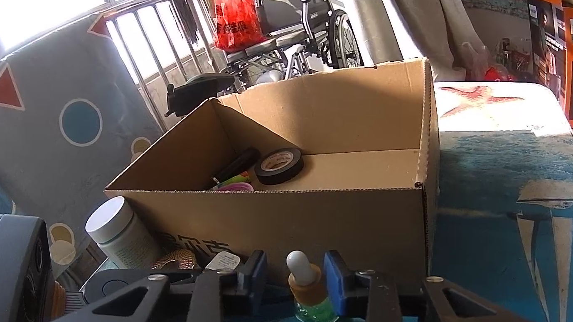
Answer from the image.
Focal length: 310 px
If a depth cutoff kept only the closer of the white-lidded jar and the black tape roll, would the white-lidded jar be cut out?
no
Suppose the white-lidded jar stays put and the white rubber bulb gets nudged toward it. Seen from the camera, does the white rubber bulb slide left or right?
left
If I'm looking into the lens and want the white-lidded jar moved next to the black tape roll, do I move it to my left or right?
left
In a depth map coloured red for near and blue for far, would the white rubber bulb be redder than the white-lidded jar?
yes
